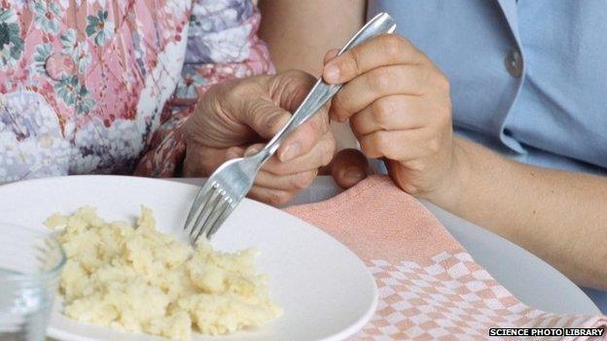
1. How much length does the metal fork have, in mm?
I'd put the metal fork at 180mm.
2. What is the distance between the camera and the metal fork, in mm?
Approximately 958mm.
